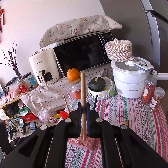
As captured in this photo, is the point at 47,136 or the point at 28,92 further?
the point at 28,92

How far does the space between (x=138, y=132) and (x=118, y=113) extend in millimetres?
145

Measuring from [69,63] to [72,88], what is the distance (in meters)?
0.181

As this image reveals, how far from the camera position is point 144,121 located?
0.844ft

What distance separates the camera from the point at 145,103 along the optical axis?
32.3 centimetres

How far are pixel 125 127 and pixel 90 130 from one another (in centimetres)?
3.5

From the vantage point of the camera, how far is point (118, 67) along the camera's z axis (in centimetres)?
37.1

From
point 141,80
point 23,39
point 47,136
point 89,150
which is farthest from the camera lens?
point 23,39

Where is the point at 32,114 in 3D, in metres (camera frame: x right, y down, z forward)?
(-0.663, 0.396, 0.808)

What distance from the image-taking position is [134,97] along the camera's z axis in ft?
1.215

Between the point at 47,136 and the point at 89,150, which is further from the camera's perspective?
the point at 89,150

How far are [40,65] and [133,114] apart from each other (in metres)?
0.695

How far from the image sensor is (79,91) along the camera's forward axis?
0.548m

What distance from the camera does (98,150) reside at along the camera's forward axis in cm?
23.1

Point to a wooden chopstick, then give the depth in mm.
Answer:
(83, 90), 127 mm

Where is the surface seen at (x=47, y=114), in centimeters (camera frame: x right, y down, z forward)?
(-33.2, 27.4, 63.6)

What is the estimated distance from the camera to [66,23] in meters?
0.396

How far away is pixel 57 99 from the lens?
0.683 metres
